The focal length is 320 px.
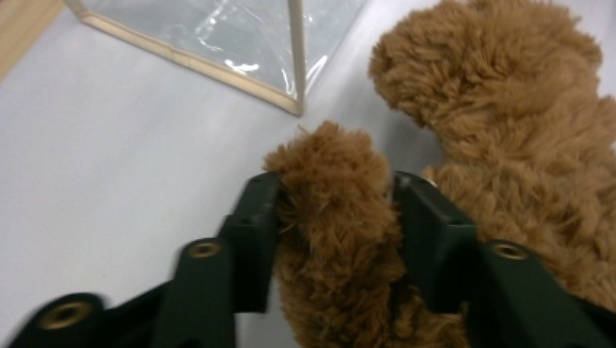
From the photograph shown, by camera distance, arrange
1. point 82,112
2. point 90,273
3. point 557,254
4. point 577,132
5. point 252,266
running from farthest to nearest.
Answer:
1. point 82,112
2. point 90,273
3. point 577,132
4. point 557,254
5. point 252,266

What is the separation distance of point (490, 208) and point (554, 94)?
72mm

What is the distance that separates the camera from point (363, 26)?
25.0 centimetres

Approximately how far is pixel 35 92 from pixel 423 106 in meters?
0.290

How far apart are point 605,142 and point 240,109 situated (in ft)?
0.664

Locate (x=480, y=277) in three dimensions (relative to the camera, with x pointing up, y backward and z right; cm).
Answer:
(-2.2, -6.5, 3.6)

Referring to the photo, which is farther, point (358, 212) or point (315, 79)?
point (315, 79)

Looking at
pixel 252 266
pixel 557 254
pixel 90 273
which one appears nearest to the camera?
pixel 252 266

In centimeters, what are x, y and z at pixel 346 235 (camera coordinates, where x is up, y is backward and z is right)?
(-1.8, -9.3, 1.2)

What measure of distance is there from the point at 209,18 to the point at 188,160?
0.125 metres

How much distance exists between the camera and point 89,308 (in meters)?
0.054

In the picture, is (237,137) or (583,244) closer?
(583,244)

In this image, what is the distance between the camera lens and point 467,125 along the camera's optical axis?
0.144m

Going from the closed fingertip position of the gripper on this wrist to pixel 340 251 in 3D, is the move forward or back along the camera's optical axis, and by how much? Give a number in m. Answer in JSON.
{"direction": "back", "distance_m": 0.020}

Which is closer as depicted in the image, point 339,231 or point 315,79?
point 339,231

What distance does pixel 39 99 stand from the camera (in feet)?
0.804

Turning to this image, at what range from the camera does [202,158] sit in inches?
8.79

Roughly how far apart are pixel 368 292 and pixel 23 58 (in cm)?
32.8

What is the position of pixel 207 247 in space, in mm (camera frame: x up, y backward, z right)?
(-16, -68, -21)

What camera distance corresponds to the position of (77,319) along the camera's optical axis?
52 millimetres

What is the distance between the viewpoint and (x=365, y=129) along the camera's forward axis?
0.738ft

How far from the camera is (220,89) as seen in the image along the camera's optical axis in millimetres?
239

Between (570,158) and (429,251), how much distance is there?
0.250 feet

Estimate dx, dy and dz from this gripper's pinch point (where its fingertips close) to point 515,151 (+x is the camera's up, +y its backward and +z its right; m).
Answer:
(0.015, -0.012, 0.072)

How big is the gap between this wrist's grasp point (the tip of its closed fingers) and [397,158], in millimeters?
117

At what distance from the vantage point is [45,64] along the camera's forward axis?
0.255m

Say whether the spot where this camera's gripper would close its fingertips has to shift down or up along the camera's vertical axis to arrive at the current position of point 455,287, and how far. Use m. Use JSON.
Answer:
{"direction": "down", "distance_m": 0.021}
